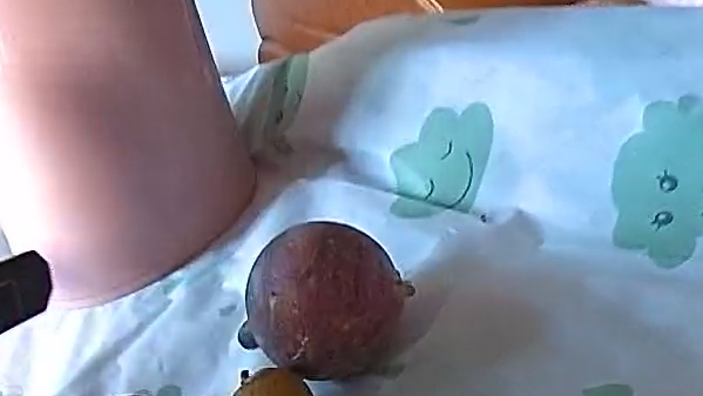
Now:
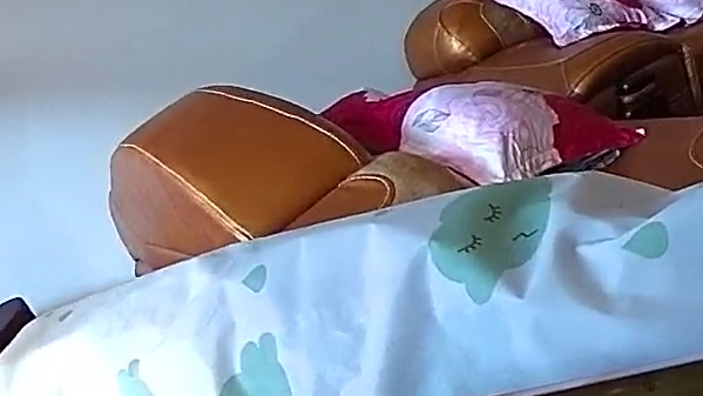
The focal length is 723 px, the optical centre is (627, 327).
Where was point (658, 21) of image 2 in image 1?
out of view
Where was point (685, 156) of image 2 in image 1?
out of view
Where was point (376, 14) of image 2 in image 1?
out of view
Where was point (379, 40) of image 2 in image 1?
out of view
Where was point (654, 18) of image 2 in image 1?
out of view
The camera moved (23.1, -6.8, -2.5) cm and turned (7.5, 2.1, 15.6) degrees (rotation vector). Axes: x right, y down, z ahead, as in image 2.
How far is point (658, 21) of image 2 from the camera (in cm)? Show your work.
Match in image 1: out of view, so can't triangulate
Estimated depth ≈ 230.7 cm
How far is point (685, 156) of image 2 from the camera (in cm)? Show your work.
Match in image 1: out of view, so can't triangulate
Estimated depth ≈ 138.2 cm
